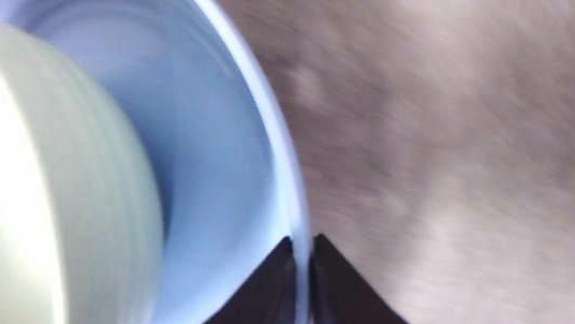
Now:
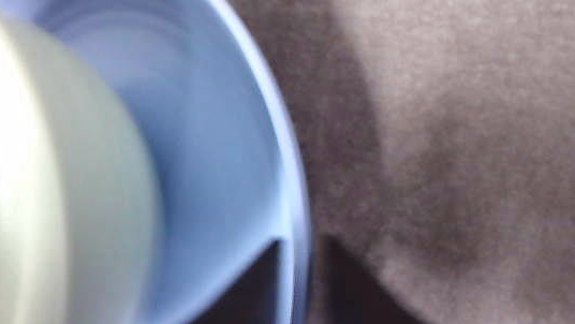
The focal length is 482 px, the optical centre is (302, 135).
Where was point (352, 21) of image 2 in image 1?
hidden
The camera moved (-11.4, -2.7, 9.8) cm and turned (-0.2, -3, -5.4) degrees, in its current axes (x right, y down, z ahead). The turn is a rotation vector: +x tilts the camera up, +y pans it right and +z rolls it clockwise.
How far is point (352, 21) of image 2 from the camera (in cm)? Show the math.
Same point in image 1: hidden, so can't triangulate
Depth ≈ 13.6 cm
